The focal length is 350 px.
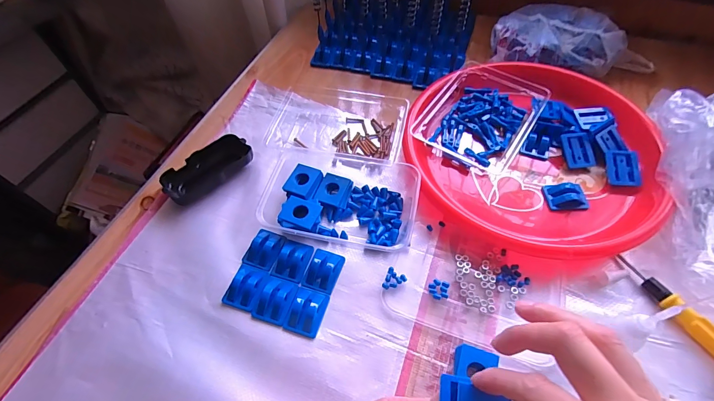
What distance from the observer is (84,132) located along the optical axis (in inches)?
40.79

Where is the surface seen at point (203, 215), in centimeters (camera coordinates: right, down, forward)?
(-18.5, 1.8, 42.5)

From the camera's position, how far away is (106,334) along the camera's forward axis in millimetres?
344

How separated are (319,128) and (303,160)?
2.64 inches

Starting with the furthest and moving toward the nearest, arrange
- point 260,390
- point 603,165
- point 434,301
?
point 603,165 > point 434,301 > point 260,390

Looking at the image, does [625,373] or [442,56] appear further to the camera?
[442,56]

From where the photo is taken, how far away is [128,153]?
103.9cm

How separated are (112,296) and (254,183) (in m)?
0.193

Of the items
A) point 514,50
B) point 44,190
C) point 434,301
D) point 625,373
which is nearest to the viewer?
point 625,373

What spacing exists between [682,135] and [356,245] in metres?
0.334

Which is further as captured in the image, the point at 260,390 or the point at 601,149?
the point at 601,149

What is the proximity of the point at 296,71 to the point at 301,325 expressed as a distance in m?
0.416

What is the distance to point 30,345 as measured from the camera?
1.122ft

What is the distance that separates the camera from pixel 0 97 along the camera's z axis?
2.719ft

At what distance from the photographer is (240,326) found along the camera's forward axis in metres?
0.342

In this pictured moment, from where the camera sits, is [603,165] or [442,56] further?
[442,56]

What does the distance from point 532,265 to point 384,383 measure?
0.621 feet

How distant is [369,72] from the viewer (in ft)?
1.884

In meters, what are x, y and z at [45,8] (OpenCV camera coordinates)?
(-0.761, -0.470, 0.860)

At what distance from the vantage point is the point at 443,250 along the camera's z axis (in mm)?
385

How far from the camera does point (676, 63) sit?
547mm

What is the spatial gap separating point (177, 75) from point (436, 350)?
1.058 meters

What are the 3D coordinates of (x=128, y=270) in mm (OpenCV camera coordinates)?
(-248, 76, 382)
